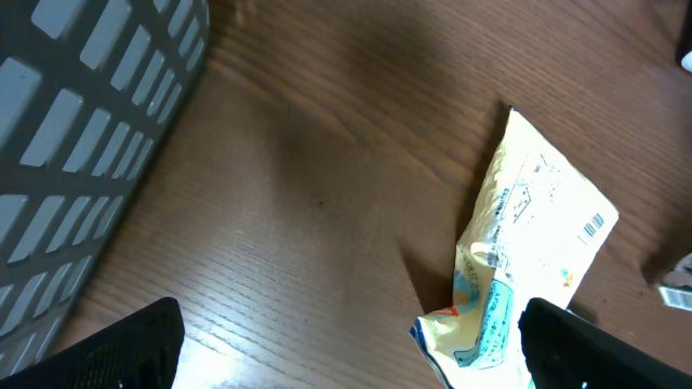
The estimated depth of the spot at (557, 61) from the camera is 31.1 cm.
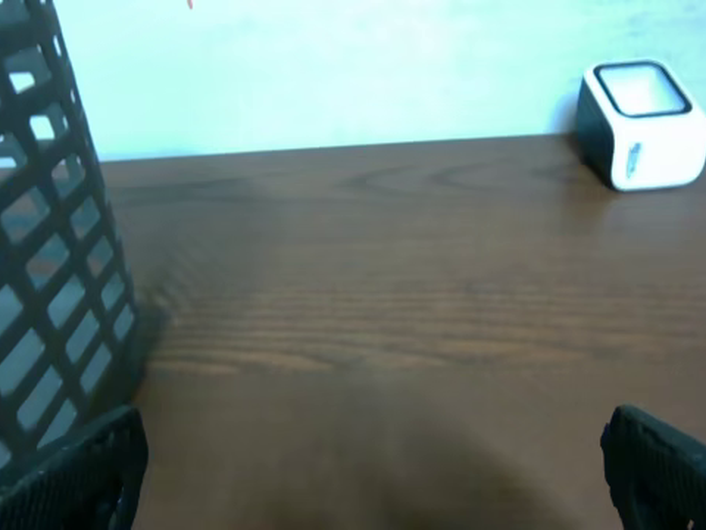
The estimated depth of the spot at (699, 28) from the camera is 48.3 cm.
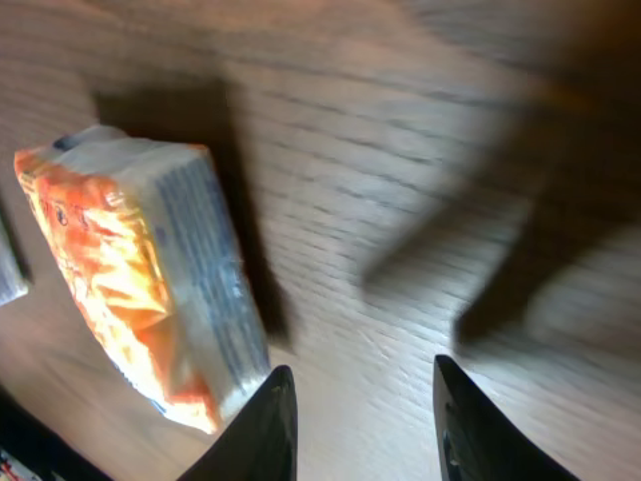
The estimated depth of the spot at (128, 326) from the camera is 10.3 cm.
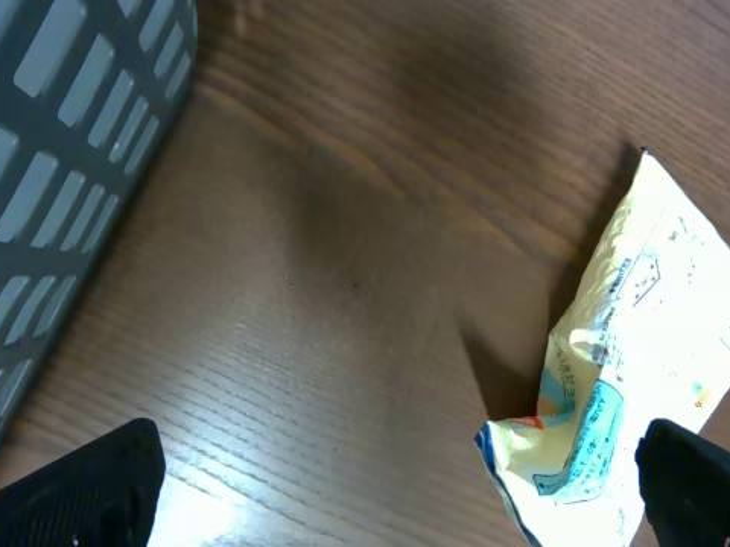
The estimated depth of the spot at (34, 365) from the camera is 21.5 cm.
